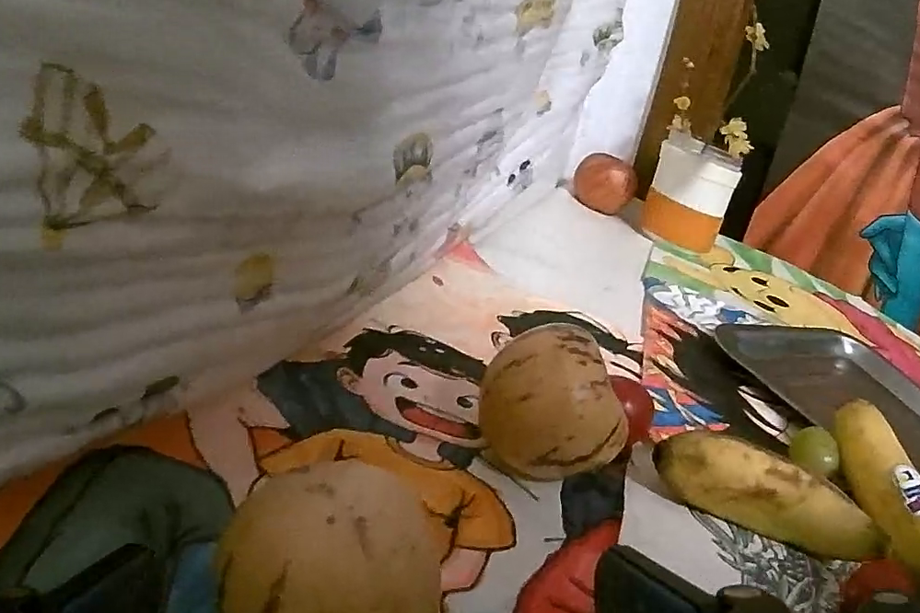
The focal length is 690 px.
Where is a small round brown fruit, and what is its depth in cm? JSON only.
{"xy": [326, 555], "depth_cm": 12.5}
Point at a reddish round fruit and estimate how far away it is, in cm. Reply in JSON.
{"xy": [874, 576], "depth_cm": 19.1}
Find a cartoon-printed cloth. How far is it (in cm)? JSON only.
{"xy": [50, 86], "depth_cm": 9.6}
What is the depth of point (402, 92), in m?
0.195
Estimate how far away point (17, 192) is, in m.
0.100
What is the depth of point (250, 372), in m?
0.211
